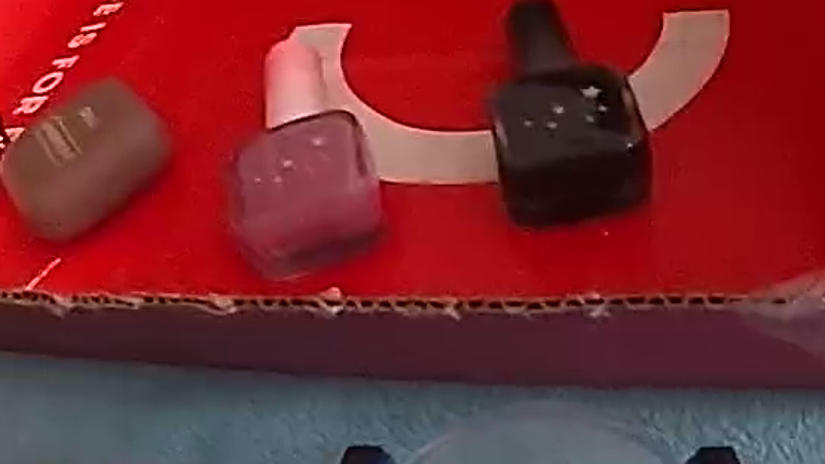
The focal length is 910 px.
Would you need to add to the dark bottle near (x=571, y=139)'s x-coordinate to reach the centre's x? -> no
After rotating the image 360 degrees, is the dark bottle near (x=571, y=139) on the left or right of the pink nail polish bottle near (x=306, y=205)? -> right
